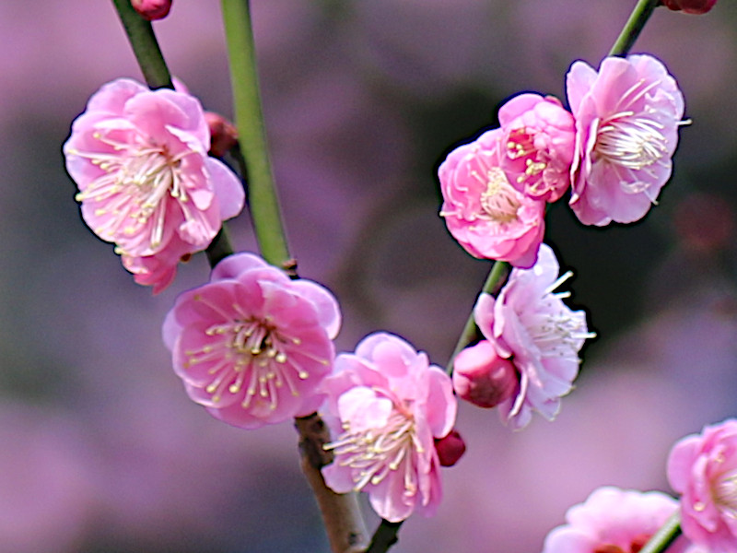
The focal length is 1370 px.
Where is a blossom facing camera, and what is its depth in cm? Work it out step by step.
Pixel: (150, 176)
Endpoints: (110, 84), (181, 255)
Span in the image = √((181 - 110)² + (255 - 84)²) = 185 px
Actual span ≈ 2.6 cm
Distance = focal length · actual span / span in the image = 1370 · 2.6 / 185 = 19.3 cm
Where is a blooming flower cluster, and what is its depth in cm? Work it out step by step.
Pixel: (564, 158)
Endpoints: (448, 227), (680, 92)
Span in the image = √((680 - 448)² + (227 - 92)²) = 268 px
Actual span ≈ 3.7 cm
Distance = focal length · actual span / span in the image = 1370 · 3.7 / 268 = 18.9 cm
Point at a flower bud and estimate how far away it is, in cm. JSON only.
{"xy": [484, 376], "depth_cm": 18.5}
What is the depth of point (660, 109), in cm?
19.3
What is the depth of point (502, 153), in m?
0.185
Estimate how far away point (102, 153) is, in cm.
19.4
